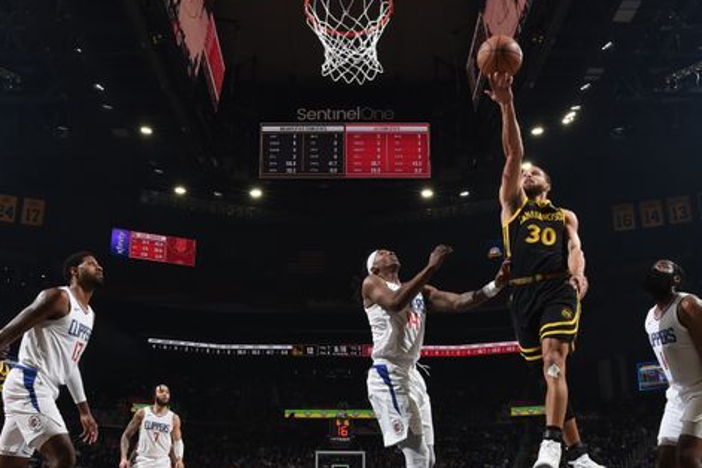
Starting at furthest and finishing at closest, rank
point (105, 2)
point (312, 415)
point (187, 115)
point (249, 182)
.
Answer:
point (312, 415), point (249, 182), point (187, 115), point (105, 2)

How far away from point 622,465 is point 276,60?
57.7ft

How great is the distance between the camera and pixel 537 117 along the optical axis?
63.3 feet

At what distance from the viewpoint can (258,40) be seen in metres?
19.7

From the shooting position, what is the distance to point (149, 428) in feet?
30.4

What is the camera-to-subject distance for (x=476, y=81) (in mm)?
17223

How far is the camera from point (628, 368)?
97.3ft

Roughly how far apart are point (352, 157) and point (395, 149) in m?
0.94

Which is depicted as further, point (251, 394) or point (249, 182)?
point (251, 394)

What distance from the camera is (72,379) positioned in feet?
18.1

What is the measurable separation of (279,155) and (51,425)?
468 inches

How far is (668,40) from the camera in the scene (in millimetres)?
16369

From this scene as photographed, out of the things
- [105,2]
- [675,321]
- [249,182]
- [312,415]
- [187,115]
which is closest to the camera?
[675,321]

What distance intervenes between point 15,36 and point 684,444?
48.4ft

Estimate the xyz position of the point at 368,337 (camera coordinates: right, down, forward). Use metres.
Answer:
(0.73, 4.28, 31.18)

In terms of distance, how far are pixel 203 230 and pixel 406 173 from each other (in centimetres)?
1433

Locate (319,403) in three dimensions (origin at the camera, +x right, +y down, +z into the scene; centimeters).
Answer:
(-127, 686, 3046)

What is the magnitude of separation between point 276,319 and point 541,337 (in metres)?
25.9

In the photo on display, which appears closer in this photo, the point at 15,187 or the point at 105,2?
the point at 105,2

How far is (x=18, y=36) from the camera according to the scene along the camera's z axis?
15482 mm

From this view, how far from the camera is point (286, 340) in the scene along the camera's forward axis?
30.9 metres

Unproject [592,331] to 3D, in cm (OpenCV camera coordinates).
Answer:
(947, 386, 3009)

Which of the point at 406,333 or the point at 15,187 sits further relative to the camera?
the point at 15,187
